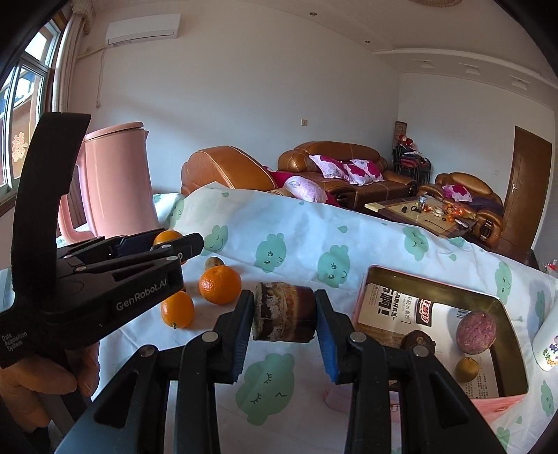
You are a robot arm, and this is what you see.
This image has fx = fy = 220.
(1) Pixel [114, 335] and pixel [303, 309]: which of them is farther from the lens?
Solution: pixel [114, 335]
(2) Pixel [187, 180] and pixel [300, 130]: which of them is farther from the lens?
Solution: pixel [300, 130]
(3) Pixel [185, 77] and pixel [293, 81]: which of them is farther from the lens?
Solution: pixel [293, 81]
